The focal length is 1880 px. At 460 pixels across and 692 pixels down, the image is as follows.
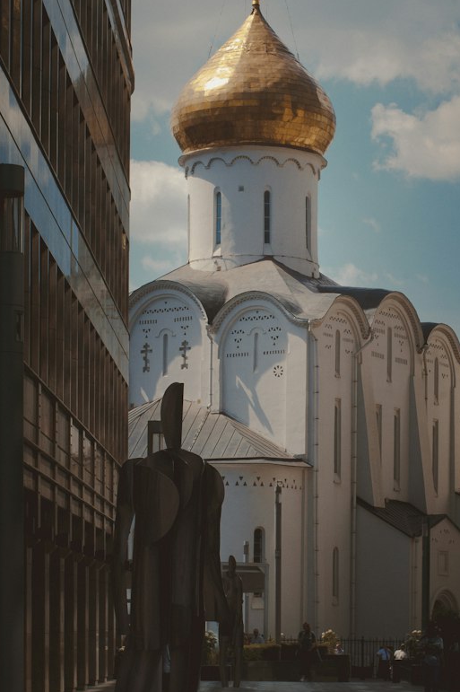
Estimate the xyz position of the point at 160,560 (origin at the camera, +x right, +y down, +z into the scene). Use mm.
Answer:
(-473, 1451, 12725)

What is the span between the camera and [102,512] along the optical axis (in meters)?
42.4

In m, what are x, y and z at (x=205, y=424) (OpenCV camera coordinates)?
(-1.02, 3.30, 79.52)

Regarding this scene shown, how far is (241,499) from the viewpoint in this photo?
7596 centimetres

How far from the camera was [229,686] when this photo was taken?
44.7 metres

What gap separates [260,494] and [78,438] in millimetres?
39816

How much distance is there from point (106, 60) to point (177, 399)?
2975 centimetres

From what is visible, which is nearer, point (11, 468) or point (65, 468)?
point (11, 468)

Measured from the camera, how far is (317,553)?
7877 centimetres

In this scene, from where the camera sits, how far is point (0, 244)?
12163 mm

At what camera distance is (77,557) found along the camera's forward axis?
3747 centimetres

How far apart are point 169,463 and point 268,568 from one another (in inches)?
2497

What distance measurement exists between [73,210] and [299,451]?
45540 mm

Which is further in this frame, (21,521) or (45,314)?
(45,314)

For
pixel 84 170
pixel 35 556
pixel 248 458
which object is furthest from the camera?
pixel 248 458

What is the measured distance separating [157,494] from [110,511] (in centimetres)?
3344

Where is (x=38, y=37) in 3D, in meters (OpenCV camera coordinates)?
(-3.00, -4.83, 29.50)

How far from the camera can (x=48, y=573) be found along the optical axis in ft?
110

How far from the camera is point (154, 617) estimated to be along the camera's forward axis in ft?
41.3

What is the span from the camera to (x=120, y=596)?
1271 centimetres

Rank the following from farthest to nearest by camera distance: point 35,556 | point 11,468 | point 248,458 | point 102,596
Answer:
point 248,458
point 102,596
point 35,556
point 11,468

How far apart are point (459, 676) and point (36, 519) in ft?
46.0
